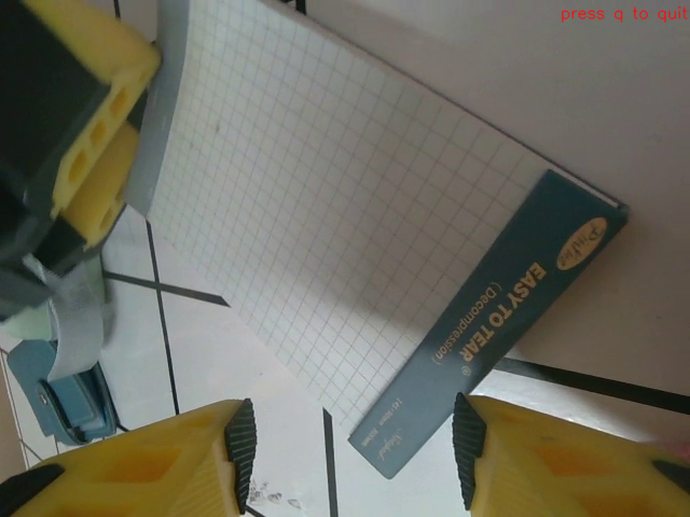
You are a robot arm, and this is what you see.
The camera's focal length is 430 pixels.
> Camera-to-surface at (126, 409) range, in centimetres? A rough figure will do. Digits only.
25
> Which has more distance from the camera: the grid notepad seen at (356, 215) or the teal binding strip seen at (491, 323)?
grid notepad
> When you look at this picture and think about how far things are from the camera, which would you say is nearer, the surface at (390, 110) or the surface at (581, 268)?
surface at (581, 268)
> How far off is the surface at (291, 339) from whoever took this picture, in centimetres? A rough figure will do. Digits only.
15
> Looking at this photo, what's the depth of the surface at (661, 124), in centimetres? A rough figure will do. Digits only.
8
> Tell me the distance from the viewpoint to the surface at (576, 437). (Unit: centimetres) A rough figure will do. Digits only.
7
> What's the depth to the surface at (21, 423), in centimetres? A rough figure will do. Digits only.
41
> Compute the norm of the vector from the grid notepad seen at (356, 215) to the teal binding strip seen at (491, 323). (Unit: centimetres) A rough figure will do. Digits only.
5
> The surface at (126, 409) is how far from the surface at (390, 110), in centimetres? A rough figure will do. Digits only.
24
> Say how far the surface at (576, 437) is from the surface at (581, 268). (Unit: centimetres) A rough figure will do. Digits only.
4
